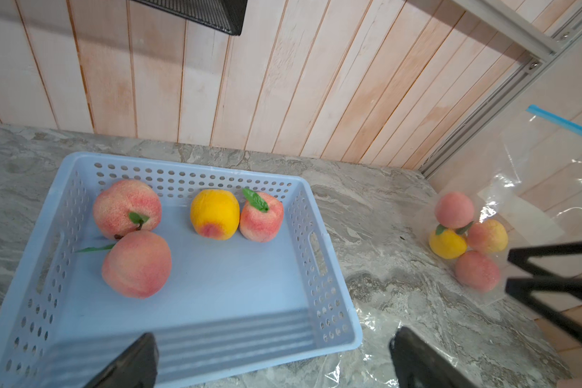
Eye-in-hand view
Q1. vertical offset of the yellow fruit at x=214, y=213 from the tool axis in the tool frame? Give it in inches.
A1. 3.0in down

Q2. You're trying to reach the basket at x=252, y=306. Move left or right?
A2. Left

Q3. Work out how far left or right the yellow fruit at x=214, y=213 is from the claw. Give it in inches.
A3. 3.4in to the left

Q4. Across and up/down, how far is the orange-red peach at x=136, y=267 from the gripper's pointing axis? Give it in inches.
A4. 5.9in to the left; 3.4in down

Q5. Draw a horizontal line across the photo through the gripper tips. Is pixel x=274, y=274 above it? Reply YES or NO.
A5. YES

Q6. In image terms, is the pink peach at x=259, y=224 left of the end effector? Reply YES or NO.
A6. YES

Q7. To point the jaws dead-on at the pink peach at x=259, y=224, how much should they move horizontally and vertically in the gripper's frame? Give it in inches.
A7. 1.0in to the left; 4.0in down

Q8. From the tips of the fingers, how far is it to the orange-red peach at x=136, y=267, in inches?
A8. About 8.8in

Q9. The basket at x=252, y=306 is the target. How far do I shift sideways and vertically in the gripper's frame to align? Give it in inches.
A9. 1.3in to the left; 7.4in down

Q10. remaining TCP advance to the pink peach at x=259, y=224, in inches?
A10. About 9.7in

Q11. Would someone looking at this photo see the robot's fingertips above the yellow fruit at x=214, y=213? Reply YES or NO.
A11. NO

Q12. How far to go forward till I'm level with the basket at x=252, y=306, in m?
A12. About 0.180m

